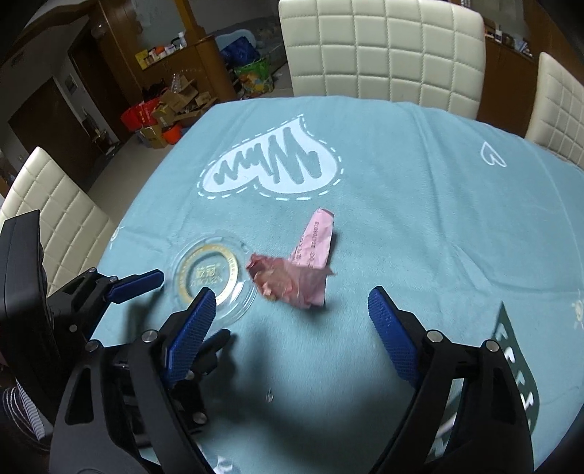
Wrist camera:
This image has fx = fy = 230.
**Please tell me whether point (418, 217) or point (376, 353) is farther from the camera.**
point (418, 217)

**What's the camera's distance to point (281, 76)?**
about 2.361 meters

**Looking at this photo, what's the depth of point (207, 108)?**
about 1.716 meters

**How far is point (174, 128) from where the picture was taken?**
about 1.815 meters

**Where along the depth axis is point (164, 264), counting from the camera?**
about 0.200 meters

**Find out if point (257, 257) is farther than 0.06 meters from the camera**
yes

